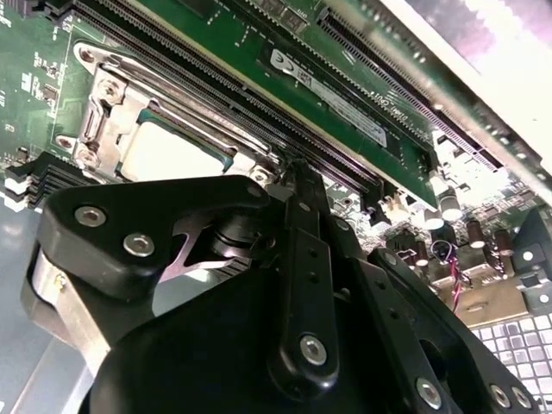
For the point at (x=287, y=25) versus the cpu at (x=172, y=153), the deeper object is the cpu at (x=172, y=153).
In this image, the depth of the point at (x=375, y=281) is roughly 94 millimetres.
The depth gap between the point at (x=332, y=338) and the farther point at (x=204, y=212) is 29 millimetres.
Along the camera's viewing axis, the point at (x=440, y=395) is 67 millimetres out.
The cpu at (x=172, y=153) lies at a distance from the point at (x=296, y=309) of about 102 millimetres.
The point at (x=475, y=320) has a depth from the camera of 173 millimetres.
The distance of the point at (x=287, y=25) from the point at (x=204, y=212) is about 66 millimetres.
